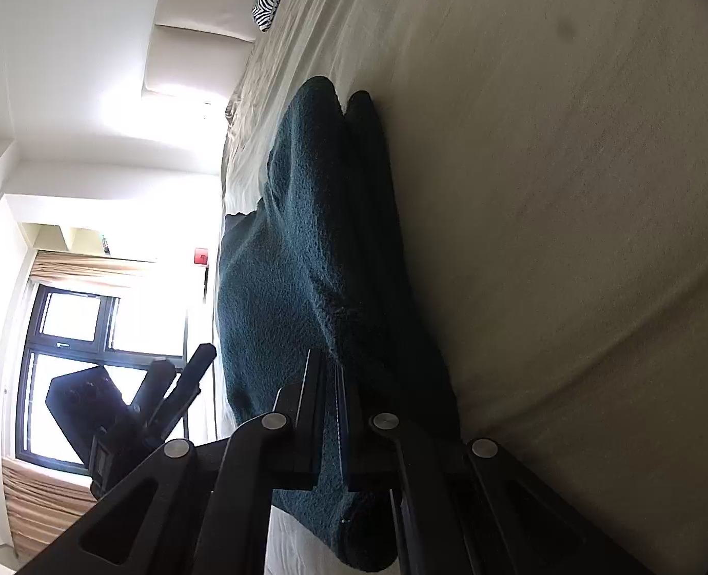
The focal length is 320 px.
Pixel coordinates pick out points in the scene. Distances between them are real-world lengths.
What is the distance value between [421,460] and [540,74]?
103mm

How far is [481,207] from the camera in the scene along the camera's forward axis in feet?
0.29

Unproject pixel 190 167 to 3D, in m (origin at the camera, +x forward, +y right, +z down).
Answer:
(2.124, -1.278, -0.936)

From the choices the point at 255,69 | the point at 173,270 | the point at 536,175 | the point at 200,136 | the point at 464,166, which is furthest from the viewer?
the point at 173,270

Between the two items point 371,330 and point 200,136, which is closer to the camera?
point 371,330

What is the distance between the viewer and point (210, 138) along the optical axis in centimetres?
194.3

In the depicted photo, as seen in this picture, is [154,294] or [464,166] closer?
[464,166]

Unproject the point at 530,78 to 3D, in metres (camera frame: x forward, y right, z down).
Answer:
(0.065, 0.051, -0.058)

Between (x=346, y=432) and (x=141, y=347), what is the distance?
9.624ft

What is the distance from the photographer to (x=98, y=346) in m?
2.05

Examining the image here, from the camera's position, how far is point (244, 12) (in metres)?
1.07

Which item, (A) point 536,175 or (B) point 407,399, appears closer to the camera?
(A) point 536,175

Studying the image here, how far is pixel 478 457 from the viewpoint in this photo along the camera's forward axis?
0.06 m

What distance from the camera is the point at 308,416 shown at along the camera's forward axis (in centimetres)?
8.5

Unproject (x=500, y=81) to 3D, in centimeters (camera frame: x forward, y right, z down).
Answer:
(7.5, 4.7, -6.3)

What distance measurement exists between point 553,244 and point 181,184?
255.6 centimetres

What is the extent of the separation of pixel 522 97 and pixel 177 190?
8.179 ft

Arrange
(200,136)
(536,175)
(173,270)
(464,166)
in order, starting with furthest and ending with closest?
(173,270), (200,136), (464,166), (536,175)

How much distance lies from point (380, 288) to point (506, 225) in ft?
0.17

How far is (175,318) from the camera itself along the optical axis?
101.23 inches

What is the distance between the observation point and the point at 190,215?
84.52 inches

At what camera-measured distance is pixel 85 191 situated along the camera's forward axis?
1590mm

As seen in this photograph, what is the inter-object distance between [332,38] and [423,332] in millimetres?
267
